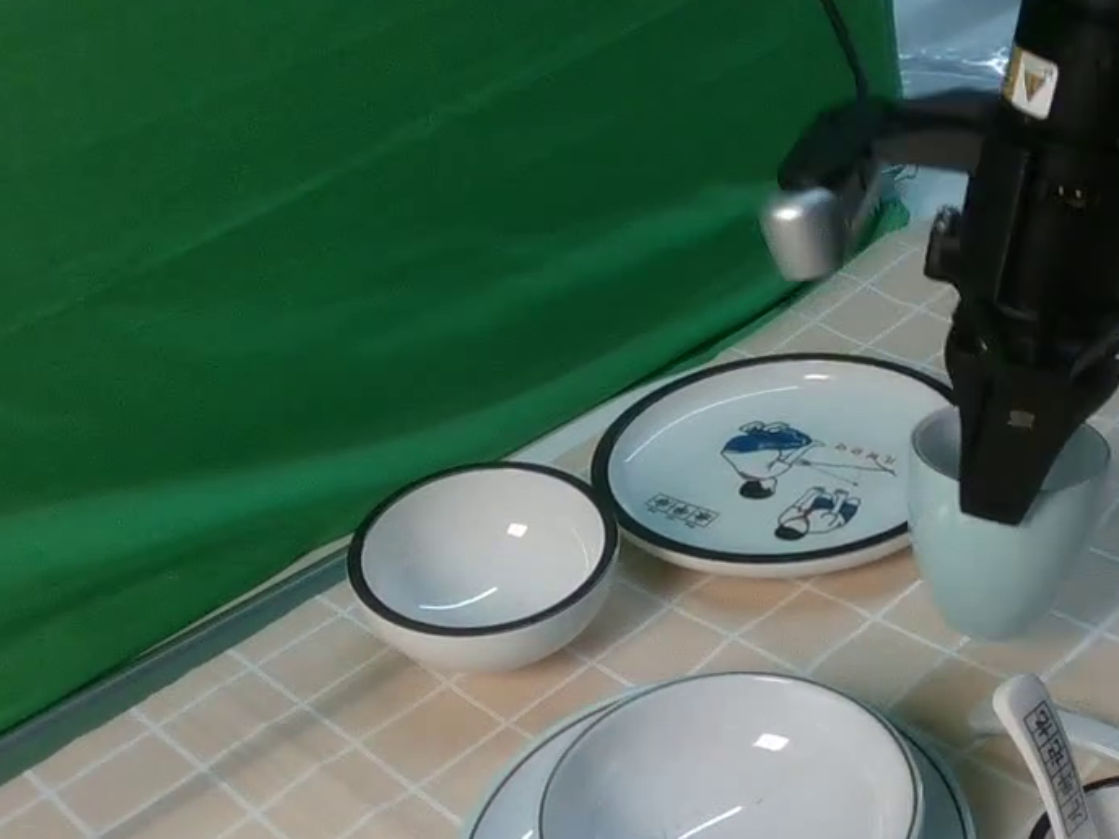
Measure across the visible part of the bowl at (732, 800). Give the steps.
Actual size ≈ 12.5 cm
Edges: (539, 828), (921, 828)
Size in pixels = 921 - 539 = 382 px
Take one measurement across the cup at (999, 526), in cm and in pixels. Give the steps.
Actual size ≈ 6.5 cm
Edges: (909, 515), (1090, 539)
Size in pixels = √((1090 - 909)² + (539 - 515)²) = 183 px
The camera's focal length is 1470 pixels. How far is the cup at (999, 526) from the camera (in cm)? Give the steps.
Depth = focal length × actual size / size in pixels = 1470 × 6.5 / 183 = 52.2 cm
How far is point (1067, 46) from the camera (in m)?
0.408
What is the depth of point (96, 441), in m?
0.635
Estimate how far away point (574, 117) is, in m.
0.754
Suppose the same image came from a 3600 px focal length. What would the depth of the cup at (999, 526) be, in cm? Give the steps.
Depth = focal length × actual size / size in pixels = 3600 × 6.5 / 183 = 127.9 cm
